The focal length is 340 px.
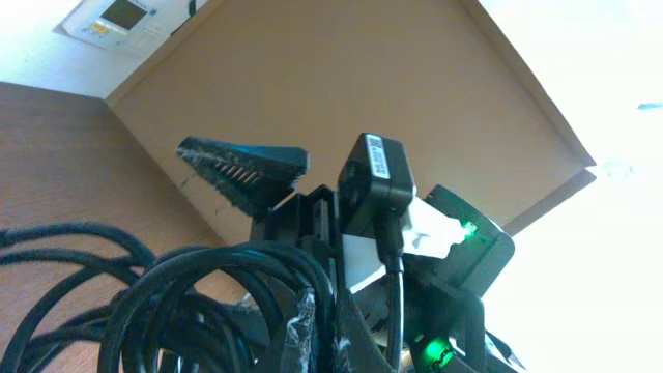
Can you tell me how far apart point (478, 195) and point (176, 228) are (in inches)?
26.51

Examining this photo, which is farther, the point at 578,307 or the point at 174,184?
the point at 578,307

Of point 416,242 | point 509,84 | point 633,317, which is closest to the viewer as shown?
point 416,242

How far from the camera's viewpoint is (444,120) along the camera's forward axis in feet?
2.506

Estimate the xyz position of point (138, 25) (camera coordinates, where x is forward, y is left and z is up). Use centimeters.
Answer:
(66.5, 38.7, 32.3)

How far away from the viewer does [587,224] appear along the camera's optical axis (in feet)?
7.781

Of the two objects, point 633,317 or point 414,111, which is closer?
point 414,111

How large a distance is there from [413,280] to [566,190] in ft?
2.306

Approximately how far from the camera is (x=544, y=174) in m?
0.758

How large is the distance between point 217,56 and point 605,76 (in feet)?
8.431

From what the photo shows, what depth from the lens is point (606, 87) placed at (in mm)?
2233

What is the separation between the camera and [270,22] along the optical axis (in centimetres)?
77.0

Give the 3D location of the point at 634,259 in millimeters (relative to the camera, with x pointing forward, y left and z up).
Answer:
(2374, -2157, -517)

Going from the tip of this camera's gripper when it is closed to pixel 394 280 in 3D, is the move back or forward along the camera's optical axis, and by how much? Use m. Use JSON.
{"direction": "forward", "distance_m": 0.057}

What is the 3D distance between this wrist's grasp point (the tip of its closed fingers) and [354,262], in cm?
9.7

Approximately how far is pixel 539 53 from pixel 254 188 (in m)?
2.598

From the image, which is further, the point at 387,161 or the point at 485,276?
the point at 485,276

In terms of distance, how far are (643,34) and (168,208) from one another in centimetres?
292.0

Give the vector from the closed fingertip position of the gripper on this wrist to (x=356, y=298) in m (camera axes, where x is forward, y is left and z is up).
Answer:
(0.118, -0.017, -0.037)

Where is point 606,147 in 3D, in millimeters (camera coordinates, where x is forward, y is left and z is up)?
(2302, -1898, 273)

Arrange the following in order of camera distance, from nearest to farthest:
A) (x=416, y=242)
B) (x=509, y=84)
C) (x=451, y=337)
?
(x=416, y=242)
(x=451, y=337)
(x=509, y=84)

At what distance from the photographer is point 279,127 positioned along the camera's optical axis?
0.795m

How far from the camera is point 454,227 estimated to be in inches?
6.58

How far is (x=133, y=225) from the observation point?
1.966ft

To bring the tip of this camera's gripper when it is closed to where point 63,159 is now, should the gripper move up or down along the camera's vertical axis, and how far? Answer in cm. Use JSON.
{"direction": "up", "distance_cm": 8.1}

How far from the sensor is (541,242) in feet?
7.874

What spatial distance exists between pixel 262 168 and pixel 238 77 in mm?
644
